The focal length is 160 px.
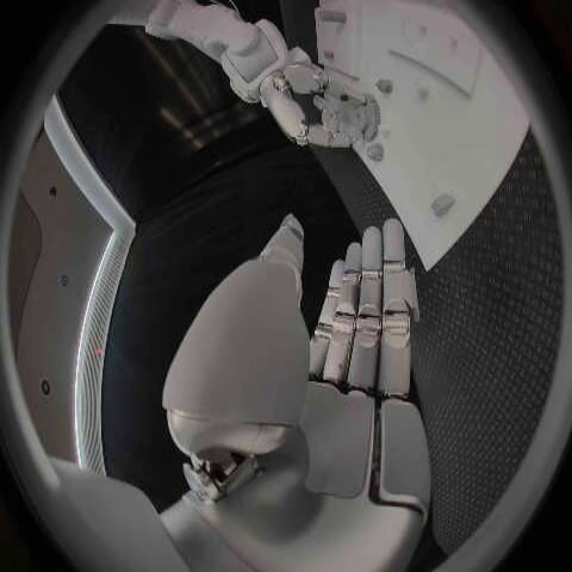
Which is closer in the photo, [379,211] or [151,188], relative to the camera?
[379,211]

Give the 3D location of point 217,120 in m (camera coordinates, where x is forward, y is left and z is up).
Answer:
(1.164, 0.686, 1.244)

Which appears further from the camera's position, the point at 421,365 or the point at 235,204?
the point at 235,204

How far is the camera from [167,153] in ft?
3.865

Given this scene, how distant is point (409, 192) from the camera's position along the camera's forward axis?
0.170 meters

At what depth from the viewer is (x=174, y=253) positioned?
3.559ft

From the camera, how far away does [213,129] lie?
1217mm

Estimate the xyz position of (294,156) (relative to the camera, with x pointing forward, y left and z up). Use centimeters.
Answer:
(136.9, -5.1, 96.6)

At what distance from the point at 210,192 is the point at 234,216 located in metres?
0.555

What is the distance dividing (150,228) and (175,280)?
3.450 ft

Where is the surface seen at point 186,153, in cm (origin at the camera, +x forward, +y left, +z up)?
(127.8, 106.7, 108.6)

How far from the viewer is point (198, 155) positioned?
1.350 meters

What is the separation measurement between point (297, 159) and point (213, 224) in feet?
2.900

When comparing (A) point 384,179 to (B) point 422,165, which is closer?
(B) point 422,165

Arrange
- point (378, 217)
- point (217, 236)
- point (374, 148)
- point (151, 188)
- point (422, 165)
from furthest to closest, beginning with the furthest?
point (151, 188)
point (217, 236)
point (378, 217)
point (374, 148)
point (422, 165)

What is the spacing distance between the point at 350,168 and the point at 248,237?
0.780 metres

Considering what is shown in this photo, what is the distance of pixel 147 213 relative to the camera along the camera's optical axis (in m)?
1.526

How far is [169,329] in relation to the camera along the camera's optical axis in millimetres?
781

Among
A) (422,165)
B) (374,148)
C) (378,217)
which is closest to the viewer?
(422,165)

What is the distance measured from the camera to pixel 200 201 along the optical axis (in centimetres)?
133.5

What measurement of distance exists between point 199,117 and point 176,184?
691 millimetres

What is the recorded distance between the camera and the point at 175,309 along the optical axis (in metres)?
0.840

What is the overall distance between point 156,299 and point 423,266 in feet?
4.369
